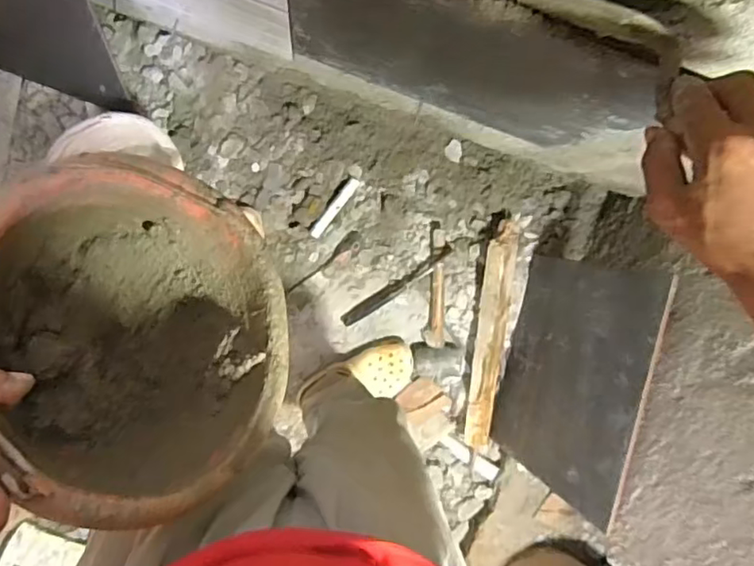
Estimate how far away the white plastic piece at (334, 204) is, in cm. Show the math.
Edge pixels: (357, 178), (310, 237)
Actual size ≈ 15.7 cm
Size in the image = √((357 − 310)² + (237 − 178)²) = 75 px
Focal length ≈ 600 px
Depth = focal length × actual size / size in the image = 600 × 15.7 / 75 = 125.6 cm
